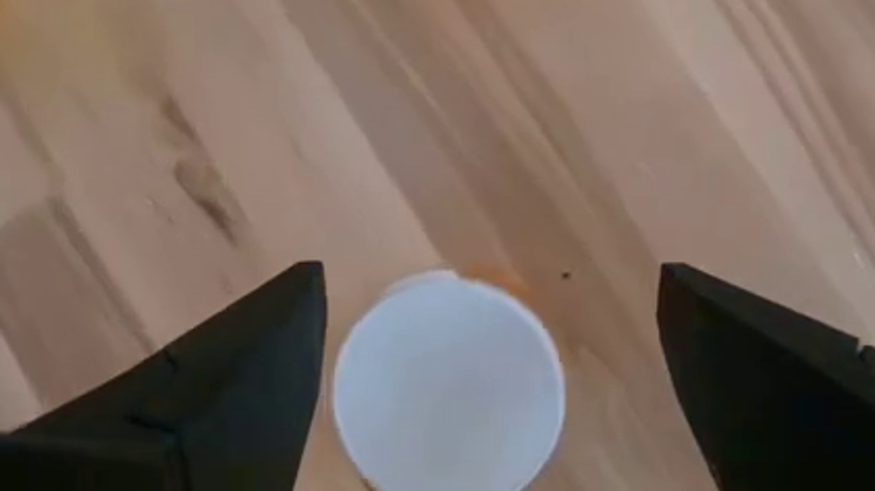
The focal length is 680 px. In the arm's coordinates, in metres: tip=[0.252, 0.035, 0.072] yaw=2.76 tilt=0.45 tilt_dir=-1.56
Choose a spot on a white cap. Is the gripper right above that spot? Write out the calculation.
White cap: pixel (447, 371)
Going straight down, the gripper lands at: (531, 254)
Gap right in the picture ≈ -0.012 m
Gap up in the picture ≈ -0.018 m
Picture right, in the arm's axes = (cos(yaw), sin(yaw)) = (cos(2.76), sin(2.76)) = (-0.928, 0.372)
Picture up, in the arm's axes = (-sin(yaw), cos(yaw)) = (-0.372, -0.928)
Move = gap right × picture right + gap up × picture up = -0.012 × (-0.928, 0.372) + (-0.018) × (-0.372, -0.928) = (0.018, 0.012) m
New position = tip + move = (0.252, 0.035) + (0.018, 0.012) = (0.270, 0.047) m
Length of the move = √(0.018² + 0.012²) = 0.022 m
Lined up (within 0.02 m)? 0.022 ≥ 0.02, so no
